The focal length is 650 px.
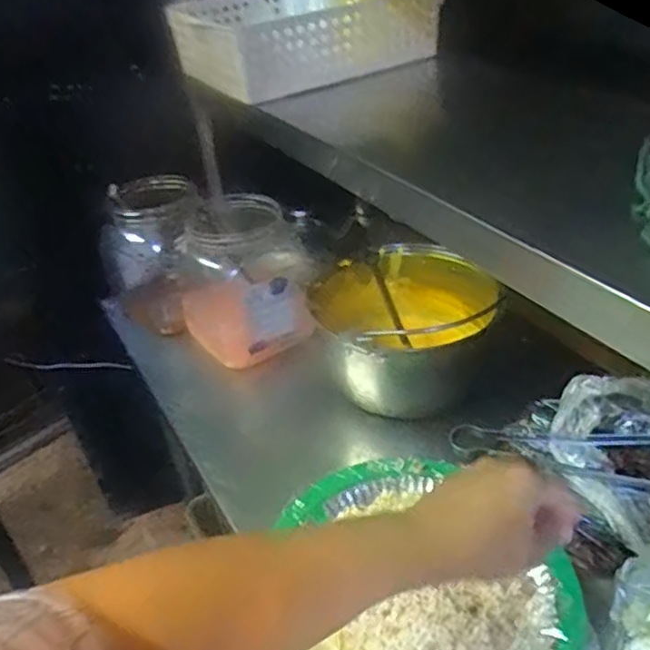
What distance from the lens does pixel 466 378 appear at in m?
0.751

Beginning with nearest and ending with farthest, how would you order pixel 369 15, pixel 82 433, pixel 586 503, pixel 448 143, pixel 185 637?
1. pixel 185 637
2. pixel 586 503
3. pixel 369 15
4. pixel 448 143
5. pixel 82 433

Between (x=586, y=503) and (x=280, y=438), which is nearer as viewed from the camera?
(x=586, y=503)

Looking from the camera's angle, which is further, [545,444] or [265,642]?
[545,444]

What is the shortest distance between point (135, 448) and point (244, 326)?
28.99 inches

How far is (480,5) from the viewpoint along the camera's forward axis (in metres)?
0.790

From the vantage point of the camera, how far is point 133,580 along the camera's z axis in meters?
0.317

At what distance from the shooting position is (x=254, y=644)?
33.0cm

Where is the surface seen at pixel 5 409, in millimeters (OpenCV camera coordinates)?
(-842, 224, 1697)

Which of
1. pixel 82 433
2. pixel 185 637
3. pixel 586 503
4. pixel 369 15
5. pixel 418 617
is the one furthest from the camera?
pixel 82 433

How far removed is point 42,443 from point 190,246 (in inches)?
49.89

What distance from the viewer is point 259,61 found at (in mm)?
695

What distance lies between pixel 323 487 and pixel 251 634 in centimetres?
29.5

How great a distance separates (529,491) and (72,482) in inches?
63.18

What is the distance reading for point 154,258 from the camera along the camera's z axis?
89.1 centimetres

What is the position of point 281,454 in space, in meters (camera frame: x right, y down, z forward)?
(-0.054, 0.160, 0.805)

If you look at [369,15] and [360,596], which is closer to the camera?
[360,596]

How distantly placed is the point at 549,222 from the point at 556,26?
0.236 meters

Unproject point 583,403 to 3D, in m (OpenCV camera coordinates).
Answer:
(0.239, 0.073, 0.612)

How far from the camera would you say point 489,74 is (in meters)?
0.819

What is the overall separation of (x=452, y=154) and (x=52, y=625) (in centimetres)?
73.0

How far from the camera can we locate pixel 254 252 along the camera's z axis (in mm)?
763

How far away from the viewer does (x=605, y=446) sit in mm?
606
